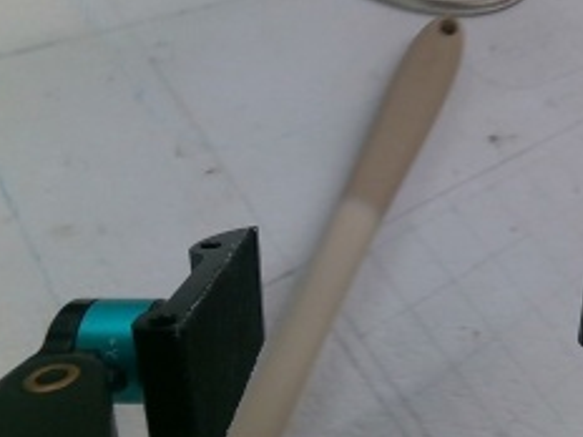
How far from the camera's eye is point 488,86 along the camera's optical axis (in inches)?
9.36

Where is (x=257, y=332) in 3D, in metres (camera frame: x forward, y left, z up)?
(0.113, 0.007, -0.023)

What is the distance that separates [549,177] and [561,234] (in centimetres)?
2.8

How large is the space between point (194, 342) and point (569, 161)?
0.198 m

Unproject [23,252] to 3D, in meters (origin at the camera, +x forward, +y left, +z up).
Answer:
(0.177, 0.079, -0.011)

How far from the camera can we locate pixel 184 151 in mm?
203

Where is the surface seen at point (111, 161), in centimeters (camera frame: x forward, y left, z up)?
(19.8, 6.0, 1.9)

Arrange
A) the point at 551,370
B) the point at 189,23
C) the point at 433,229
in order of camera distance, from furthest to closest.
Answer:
the point at 189,23, the point at 433,229, the point at 551,370

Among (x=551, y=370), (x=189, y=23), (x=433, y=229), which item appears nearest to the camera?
(x=551, y=370)

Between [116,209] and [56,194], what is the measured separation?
1.9cm

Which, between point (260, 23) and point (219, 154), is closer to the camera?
point (219, 154)

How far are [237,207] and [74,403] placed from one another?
0.131 metres

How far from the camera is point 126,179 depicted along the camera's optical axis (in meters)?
0.195

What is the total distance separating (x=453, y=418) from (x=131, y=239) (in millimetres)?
115

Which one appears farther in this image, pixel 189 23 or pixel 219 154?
pixel 189 23

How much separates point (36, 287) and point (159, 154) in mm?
60

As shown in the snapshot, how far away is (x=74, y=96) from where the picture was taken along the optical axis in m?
0.212

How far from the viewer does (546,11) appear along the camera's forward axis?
27.4cm

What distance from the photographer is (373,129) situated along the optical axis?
198 mm

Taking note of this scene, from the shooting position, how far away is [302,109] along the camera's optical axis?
219 mm

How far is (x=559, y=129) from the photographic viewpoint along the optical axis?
228mm

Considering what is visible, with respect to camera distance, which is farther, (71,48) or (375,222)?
(71,48)

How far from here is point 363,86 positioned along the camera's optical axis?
23.0 cm
